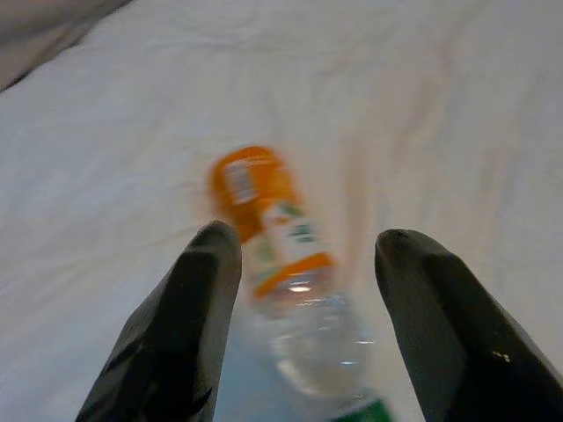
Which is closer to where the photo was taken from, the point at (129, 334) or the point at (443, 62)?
From the camera's viewpoint, the closer of the point at (129, 334) and the point at (443, 62) is the point at (129, 334).
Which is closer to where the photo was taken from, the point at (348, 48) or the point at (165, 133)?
From the camera's viewpoint, the closer of the point at (348, 48) and the point at (165, 133) is the point at (165, 133).
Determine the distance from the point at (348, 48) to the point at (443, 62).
The segment joining the point at (348, 48) and the point at (443, 62) has a length of 86 mm.
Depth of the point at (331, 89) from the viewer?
In this image, the depth of the point at (331, 89) is roughly 292 mm.
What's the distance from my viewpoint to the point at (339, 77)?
In this image, the depth of the point at (339, 77) is roughly 299 mm.
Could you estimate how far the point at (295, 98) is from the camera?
The range from the camera to the point at (295, 98) is 285 mm.
